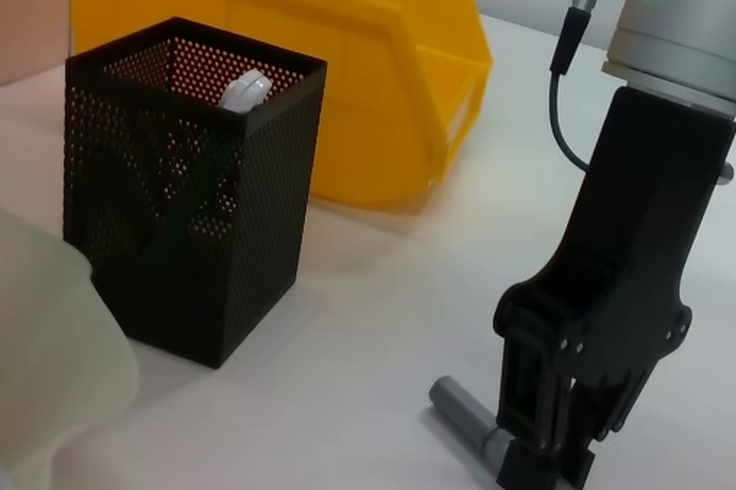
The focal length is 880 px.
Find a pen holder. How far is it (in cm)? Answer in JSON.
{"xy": [188, 190], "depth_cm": 31.9}
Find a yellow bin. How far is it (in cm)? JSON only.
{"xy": [378, 6], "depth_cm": 41.7}
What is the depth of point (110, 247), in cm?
33.8
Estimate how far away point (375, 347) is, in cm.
37.9
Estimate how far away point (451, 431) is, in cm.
34.3
